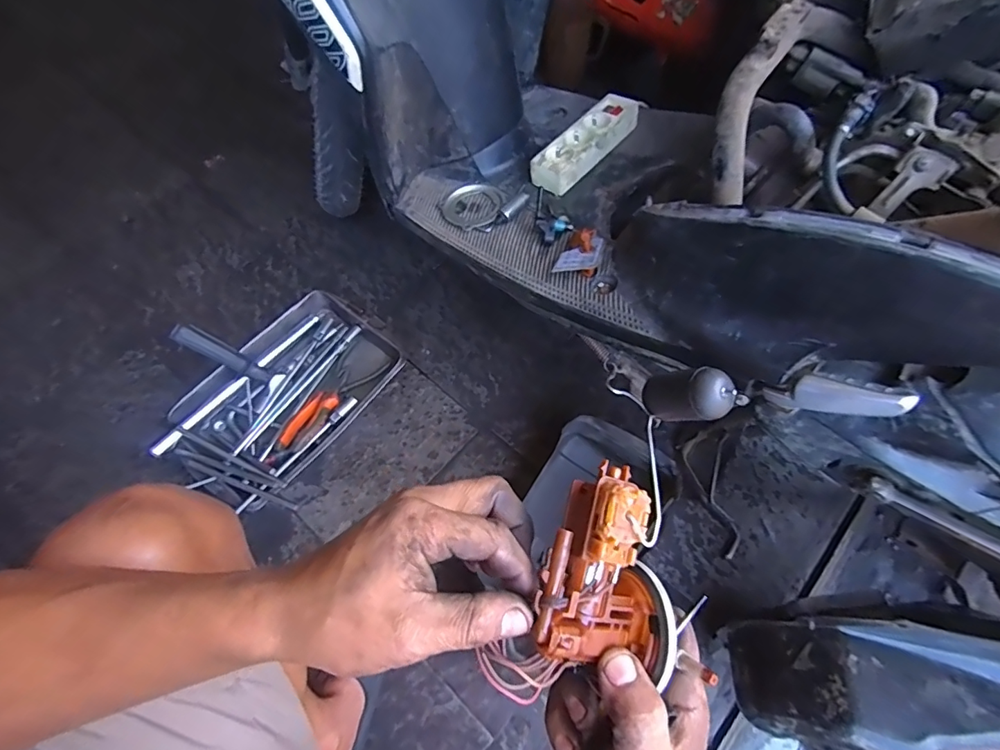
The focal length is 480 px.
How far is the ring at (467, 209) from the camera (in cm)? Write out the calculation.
Endpoints: (440, 206), (501, 205)
Physical size ≈ 8.5 cm
Size in the image = √((501 − 440)² + (206 − 205)²) = 61 px
Depth = focal length × physical size ÷ size in the image = 480 × 8.5 ÷ 61 = 66.9 cm
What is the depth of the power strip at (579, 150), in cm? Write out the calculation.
Endpoints: (536, 186), (632, 99)
Physical size ≈ 18.5 cm
Size in the image = √((632 − 536)² + (186 − 99)²) = 130 px
Depth = focal length × physical size ÷ size in the image = 480 × 18.5 ÷ 130 = 68.3 cm
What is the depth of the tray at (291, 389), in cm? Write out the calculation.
Endpoints: (334, 295), (188, 488)
Physical size ≈ 40.2 cm
Size in the image = √((334 − 188)² + (488 − 295)²) = 242 px
Depth = focal length × physical size ÷ size in the image = 480 × 40.2 ÷ 242 = 79.7 cm
